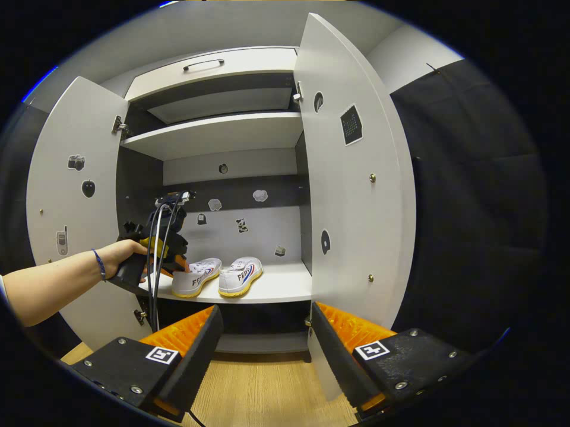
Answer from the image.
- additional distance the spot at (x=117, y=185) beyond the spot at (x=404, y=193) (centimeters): 23
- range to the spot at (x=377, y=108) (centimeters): 12
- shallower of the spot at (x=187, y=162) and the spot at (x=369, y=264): spot at (x=369, y=264)
